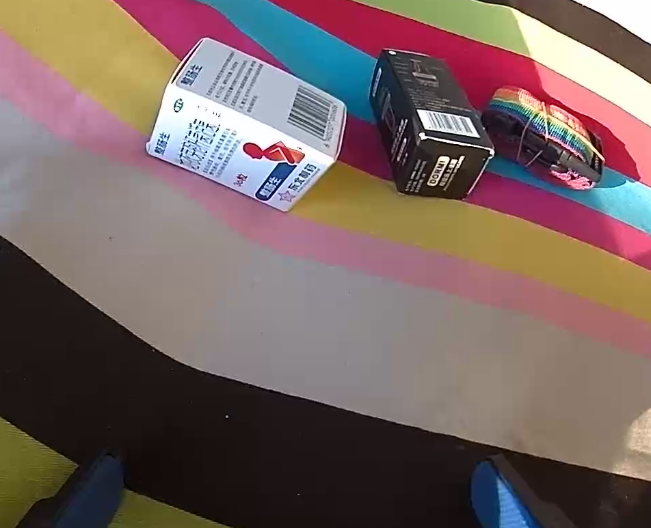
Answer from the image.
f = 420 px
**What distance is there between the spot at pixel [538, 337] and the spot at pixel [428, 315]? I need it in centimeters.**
That's roughly 4.8 centimeters.

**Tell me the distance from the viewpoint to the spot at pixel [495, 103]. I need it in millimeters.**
I'd say 243 millimeters.

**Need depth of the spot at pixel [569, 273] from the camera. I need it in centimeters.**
Close to 18.2 centimeters.

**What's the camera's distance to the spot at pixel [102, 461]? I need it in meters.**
Estimated at 0.086 meters.

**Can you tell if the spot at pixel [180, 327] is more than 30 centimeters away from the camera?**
no

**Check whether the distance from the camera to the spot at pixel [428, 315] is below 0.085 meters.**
no

